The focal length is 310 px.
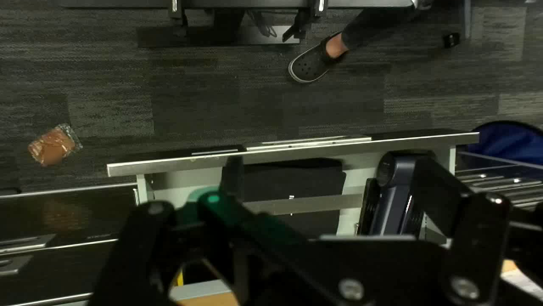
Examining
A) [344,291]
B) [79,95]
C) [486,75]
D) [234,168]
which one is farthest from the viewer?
[486,75]

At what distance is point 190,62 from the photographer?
122.2 cm

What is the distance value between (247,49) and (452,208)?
1227mm

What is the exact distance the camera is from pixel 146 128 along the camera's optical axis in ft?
3.990

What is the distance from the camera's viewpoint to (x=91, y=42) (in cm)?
115.0

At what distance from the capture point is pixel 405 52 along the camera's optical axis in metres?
1.403

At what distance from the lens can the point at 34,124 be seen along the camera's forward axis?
1144 millimetres

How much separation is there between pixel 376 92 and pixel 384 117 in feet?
0.404

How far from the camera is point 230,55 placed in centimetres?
124.9

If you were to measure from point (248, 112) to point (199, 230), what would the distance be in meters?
1.191

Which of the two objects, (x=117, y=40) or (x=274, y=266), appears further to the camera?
(x=117, y=40)

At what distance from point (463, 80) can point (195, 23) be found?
1.242 m

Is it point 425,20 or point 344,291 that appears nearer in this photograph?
point 344,291

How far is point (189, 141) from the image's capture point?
4.106 feet

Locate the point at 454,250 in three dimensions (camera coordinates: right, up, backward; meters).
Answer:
(0.046, -0.025, -0.079)

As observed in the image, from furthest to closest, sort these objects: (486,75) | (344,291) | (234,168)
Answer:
(486,75), (234,168), (344,291)

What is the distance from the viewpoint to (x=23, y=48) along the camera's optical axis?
111.3 centimetres

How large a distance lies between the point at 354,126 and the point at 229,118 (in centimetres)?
54.8

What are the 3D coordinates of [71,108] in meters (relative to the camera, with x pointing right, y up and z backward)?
(-0.748, 0.170, -1.160)

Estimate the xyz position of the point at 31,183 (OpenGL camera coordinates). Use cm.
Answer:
(-89.8, -11.0, -116.0)

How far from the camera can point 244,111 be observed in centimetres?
128.0

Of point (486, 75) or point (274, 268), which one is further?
point (486, 75)

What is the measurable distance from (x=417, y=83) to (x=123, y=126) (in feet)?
4.190
